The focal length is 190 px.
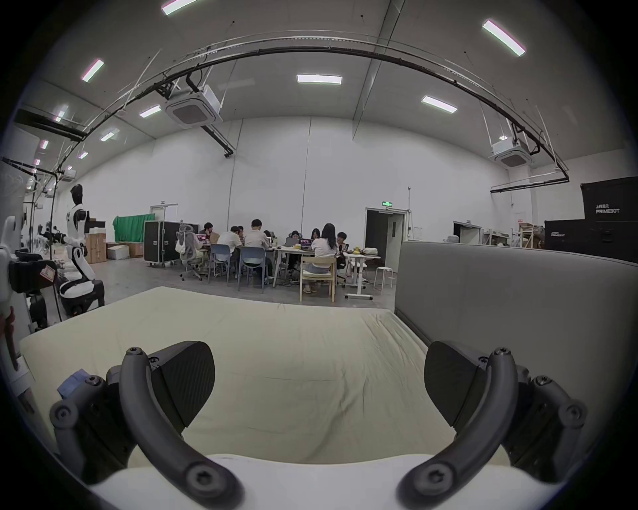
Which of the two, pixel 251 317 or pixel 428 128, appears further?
pixel 428 128

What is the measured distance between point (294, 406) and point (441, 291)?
2.457 feet

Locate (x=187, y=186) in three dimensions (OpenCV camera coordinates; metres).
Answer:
(-5.030, -2.645, 5.800)

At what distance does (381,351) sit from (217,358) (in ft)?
2.313

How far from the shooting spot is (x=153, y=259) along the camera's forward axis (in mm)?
3932

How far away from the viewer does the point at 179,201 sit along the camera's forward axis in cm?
583.6

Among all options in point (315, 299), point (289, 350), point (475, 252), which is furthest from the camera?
point (315, 299)

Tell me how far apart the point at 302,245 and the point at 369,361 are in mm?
3158

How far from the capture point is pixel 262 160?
5829 millimetres

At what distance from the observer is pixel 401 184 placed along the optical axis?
235.41 inches

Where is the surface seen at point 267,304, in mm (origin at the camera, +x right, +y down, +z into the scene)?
(-364, 353, 1290)

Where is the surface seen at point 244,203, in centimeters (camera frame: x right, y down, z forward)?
(-250.4, -176.6, 594.5)

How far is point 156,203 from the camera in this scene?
577.2 centimetres

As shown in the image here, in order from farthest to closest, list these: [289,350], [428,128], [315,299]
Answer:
[428,128] → [315,299] → [289,350]

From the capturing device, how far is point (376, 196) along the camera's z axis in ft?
19.712

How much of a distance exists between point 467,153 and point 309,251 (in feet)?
27.984

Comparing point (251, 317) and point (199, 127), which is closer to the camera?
point (251, 317)

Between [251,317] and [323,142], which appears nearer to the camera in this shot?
[251,317]

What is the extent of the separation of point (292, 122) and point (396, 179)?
13.920 feet

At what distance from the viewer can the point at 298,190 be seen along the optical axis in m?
5.948

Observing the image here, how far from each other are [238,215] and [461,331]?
6.550 m

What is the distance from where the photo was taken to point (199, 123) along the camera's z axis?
9.215 feet

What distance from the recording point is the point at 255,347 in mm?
739
